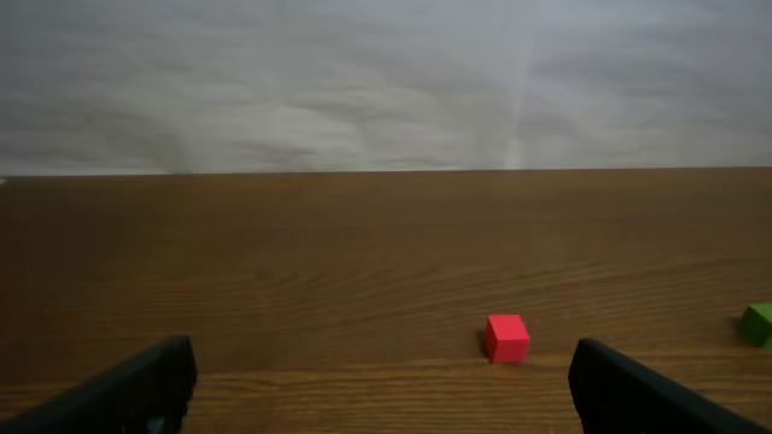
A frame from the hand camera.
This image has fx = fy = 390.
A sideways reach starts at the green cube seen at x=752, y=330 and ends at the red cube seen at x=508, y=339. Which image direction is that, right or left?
Left

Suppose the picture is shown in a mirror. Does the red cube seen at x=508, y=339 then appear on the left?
Yes

